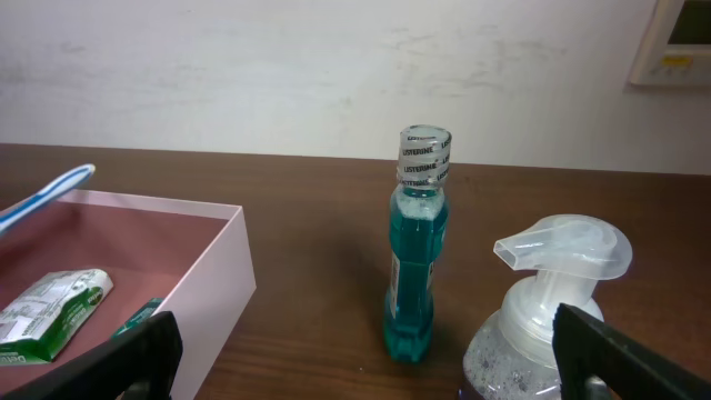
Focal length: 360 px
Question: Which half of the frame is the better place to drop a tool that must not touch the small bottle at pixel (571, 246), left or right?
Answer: Left.

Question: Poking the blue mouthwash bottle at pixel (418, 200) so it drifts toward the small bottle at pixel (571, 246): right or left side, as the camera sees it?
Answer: Left.

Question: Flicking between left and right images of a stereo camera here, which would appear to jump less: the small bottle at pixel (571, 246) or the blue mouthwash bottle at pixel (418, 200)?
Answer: The blue mouthwash bottle.

